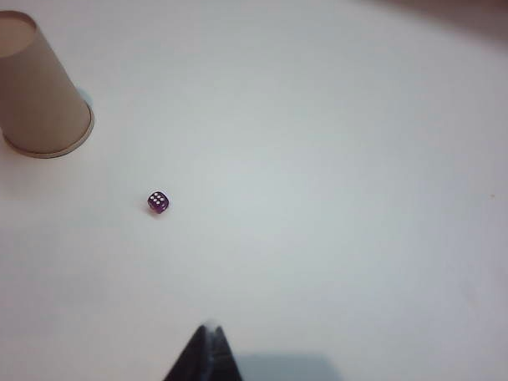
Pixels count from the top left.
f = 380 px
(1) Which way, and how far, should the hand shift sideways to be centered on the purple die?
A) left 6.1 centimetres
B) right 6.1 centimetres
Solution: A)
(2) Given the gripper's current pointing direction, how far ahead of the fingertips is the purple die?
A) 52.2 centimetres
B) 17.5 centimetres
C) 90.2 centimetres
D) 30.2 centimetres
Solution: B)
